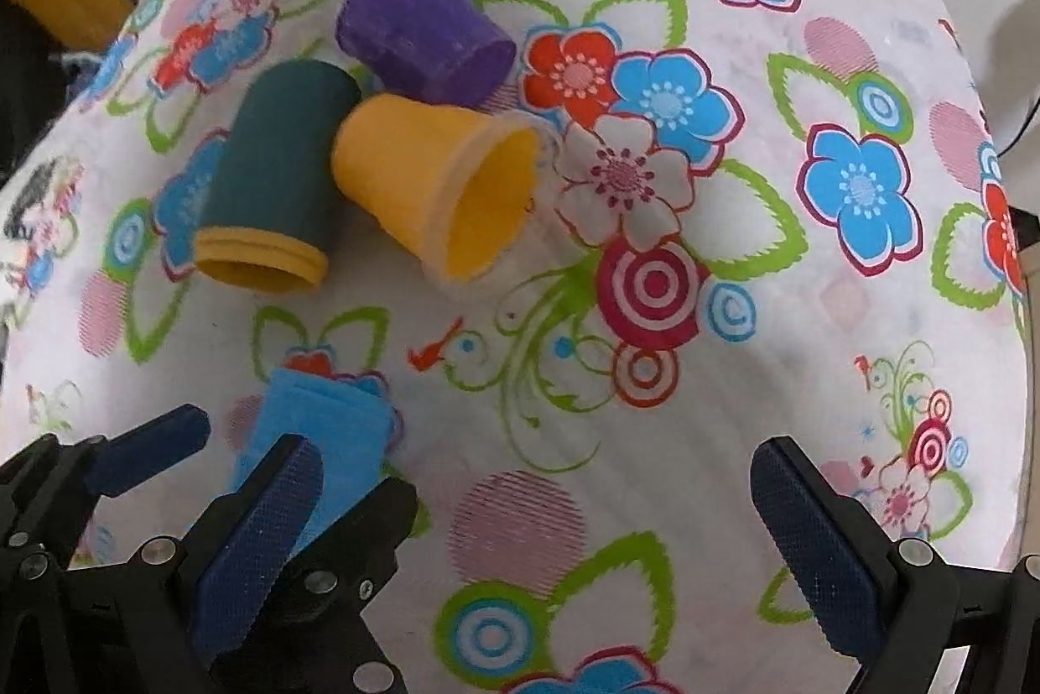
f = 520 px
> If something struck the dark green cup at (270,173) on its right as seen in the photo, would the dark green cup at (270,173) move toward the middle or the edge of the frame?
The edge
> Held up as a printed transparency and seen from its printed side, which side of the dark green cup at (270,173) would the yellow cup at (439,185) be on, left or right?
Right
